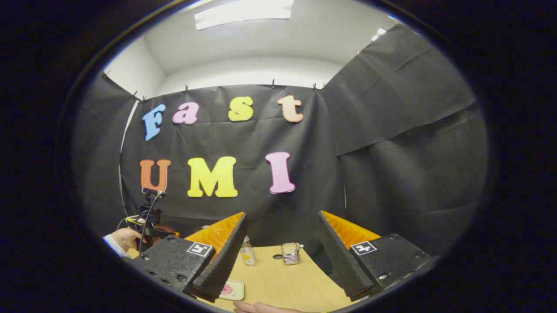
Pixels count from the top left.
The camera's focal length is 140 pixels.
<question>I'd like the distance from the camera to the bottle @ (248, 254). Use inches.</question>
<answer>Around 17.7 inches</answer>
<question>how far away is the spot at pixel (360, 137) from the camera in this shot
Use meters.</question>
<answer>Around 0.752 meters</answer>
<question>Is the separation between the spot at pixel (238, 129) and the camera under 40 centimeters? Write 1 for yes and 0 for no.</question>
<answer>0</answer>
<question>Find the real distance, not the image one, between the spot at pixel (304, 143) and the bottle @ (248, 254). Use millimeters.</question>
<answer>Around 855 millimeters</answer>
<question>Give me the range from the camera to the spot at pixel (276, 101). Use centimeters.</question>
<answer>Around 107.5 centimeters</answer>
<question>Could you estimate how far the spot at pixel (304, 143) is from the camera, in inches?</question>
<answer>Around 38.8 inches</answer>
